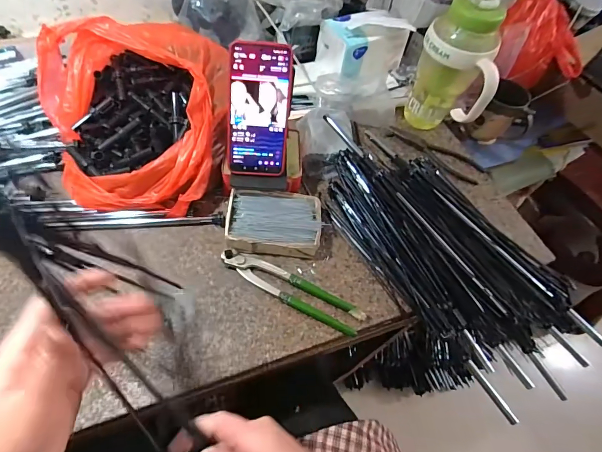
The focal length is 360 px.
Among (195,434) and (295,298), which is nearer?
(195,434)

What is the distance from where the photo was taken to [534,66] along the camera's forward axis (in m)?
0.774

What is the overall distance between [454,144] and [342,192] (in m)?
0.265

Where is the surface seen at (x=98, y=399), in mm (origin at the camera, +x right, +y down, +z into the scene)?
(-225, 191, 381)

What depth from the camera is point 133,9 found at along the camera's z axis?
25.46 inches

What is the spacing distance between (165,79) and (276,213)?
27.7 centimetres

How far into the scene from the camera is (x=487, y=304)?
47.3 cm

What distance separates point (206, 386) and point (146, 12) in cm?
66.6

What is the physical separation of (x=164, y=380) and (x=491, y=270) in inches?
17.10

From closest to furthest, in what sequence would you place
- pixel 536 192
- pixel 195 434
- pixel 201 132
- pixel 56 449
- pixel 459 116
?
pixel 56 449 → pixel 195 434 → pixel 201 132 → pixel 459 116 → pixel 536 192

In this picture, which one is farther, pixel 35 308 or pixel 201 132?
pixel 201 132

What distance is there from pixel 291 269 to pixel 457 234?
0.760 ft

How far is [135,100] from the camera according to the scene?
1.731 feet

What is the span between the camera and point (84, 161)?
46.7 cm

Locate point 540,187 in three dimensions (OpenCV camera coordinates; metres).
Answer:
(0.792, -0.130, 1.253)

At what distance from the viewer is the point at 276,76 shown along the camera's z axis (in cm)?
43.9

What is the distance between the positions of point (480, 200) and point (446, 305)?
227 millimetres

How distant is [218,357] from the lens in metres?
0.421

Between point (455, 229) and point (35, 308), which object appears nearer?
point (35, 308)

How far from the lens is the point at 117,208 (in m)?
0.470

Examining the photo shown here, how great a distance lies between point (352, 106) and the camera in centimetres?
67.3

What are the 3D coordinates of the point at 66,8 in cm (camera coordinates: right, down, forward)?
(-41.2, -38.1, 60.0)

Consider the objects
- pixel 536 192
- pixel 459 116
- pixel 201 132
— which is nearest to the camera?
pixel 201 132
